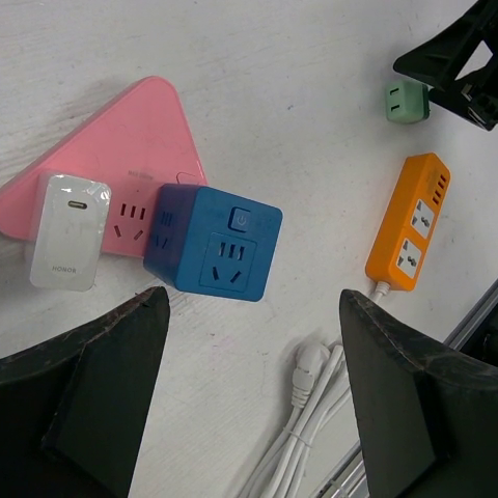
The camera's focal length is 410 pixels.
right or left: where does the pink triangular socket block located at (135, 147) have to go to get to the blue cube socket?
right
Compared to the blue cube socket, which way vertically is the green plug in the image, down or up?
up
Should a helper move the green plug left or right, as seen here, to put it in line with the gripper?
left
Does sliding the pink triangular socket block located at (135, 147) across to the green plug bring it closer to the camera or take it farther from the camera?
farther
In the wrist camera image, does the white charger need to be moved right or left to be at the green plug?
right
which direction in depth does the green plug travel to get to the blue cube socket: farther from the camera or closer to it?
closer
